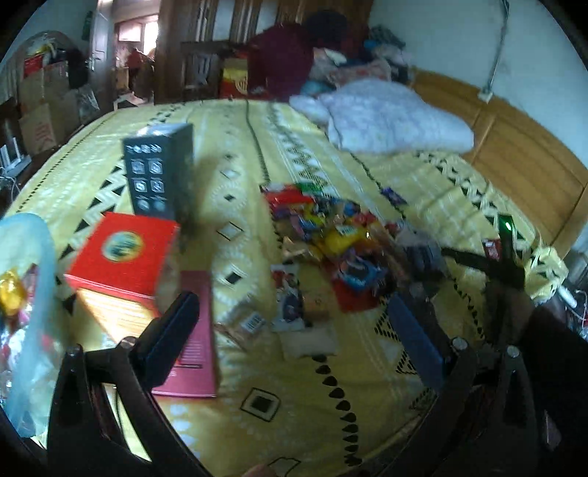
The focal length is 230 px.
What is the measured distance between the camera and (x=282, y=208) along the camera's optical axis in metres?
0.450

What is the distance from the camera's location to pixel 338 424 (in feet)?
0.609

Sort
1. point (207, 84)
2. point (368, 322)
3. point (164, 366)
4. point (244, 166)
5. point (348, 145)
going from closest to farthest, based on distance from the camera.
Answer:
point (164, 366), point (368, 322), point (244, 166), point (348, 145), point (207, 84)

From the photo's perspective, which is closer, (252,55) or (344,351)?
(344,351)

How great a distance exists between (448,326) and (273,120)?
3.239 ft

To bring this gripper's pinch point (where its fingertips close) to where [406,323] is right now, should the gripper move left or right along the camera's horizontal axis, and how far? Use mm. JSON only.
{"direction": "right", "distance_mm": 53}

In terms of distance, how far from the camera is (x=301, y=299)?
0.306 metres

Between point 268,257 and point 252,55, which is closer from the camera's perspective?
point 268,257

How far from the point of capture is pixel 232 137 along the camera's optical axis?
69.7cm

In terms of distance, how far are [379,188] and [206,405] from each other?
0.648m

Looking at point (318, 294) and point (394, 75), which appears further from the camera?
point (394, 75)

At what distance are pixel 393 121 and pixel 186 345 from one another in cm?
97.7

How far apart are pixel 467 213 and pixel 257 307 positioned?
26.46 inches

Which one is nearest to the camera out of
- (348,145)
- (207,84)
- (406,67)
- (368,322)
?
(368,322)

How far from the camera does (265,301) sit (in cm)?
30.6

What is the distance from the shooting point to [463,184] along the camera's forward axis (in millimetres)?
626

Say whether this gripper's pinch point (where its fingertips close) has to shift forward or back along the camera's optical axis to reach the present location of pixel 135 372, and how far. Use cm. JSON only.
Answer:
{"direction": "back", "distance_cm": 7.9}

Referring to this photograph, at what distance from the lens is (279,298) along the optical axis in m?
0.299

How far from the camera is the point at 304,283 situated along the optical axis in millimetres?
341

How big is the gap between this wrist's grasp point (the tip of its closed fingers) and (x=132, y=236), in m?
0.123

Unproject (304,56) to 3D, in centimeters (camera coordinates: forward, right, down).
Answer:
(128.7, 9.9, -131.8)

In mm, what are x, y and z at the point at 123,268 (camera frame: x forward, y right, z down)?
(119, -112, 23)

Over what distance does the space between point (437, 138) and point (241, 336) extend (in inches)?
41.33

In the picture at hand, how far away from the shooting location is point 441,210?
0.577m

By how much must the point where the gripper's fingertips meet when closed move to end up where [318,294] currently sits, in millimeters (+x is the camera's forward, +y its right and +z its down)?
(188, 40, 52)

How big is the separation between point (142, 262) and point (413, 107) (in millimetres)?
1106

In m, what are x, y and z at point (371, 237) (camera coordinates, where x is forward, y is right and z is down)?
(0.381, 0.142, 0.007)
